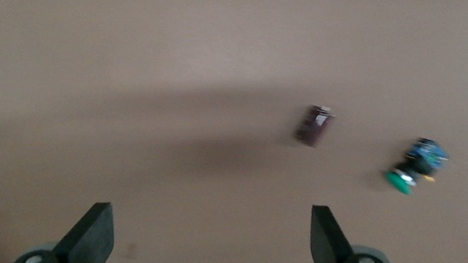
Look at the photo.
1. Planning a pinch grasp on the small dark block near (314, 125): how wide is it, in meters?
approximately 0.036 meters
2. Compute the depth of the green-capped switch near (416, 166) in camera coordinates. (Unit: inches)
approximately 17.9 inches
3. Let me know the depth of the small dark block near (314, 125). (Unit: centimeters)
approximately 44.9 centimeters
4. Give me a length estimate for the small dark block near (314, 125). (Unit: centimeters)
approximately 6.1 centimeters
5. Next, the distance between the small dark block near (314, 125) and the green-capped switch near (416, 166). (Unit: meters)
approximately 0.151 meters
